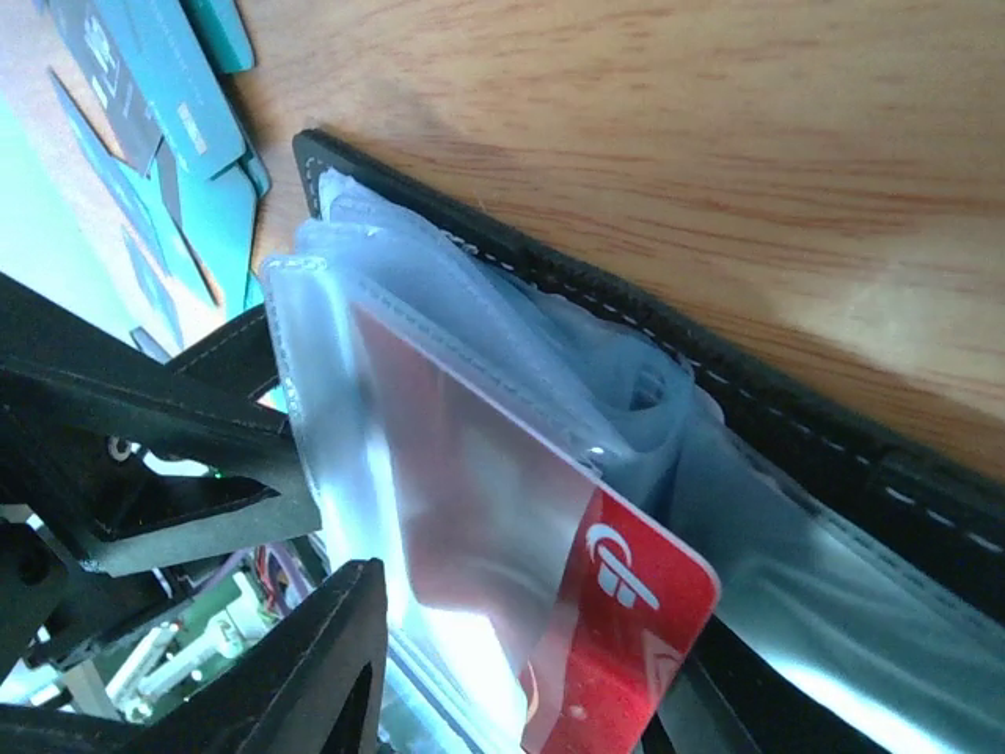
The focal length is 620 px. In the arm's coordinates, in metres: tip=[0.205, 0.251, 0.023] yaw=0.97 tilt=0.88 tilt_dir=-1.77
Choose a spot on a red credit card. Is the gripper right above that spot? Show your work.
Red credit card: pixel (636, 596)
Spot straight below the gripper: (502, 591)
Offset right in the picture ≈ 0.022 m
Offset up in the picture ≈ 0.032 m
Picture right, in the arm's axes = (cos(yaw), sin(yaw)) = (cos(0.97), sin(0.97)) = (0.565, 0.825)
Picture up, in the arm's axes = (-sin(yaw), cos(yaw)) = (-0.825, 0.565)
Move = offset right × picture right + offset up × picture up = 0.022 × (0.565, 0.825) + 0.032 × (-0.825, 0.565) = (-0.014, 0.036) m
New position = tip + move = (0.205, 0.251) + (-0.014, 0.036) = (0.191, 0.287) m
Distance to move = √((-0.014)² + 0.036²) = 0.039 m
Lined up (within 0.02 m)? 0.039 ≥ 0.02, so no
